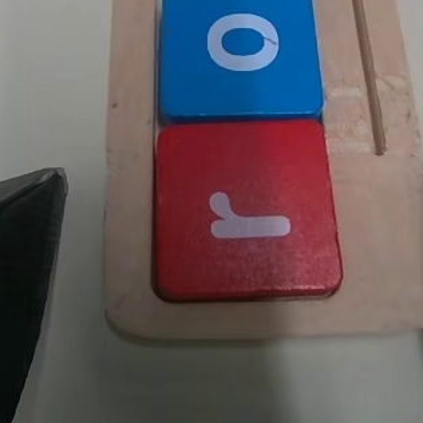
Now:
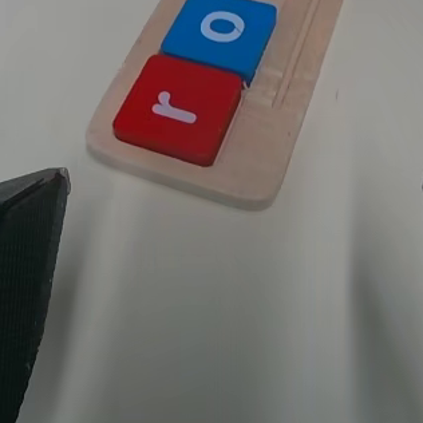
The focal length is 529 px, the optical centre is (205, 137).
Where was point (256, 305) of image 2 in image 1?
out of view
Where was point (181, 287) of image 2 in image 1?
out of view
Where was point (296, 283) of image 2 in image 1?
out of view
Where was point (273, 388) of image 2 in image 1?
out of view
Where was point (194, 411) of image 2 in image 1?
out of view
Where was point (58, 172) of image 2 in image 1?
on the gripper
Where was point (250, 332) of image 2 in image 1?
out of view
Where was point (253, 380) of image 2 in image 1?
out of view
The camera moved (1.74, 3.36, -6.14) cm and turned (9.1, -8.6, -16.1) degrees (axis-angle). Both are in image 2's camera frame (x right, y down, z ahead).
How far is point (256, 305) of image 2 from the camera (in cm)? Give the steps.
Match in image 1: out of view, so can't triangulate
Estimated depth ≈ 12.0 cm
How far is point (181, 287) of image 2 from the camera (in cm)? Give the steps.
Match in image 1: out of view, so can't triangulate
Estimated depth ≈ 12.2 cm
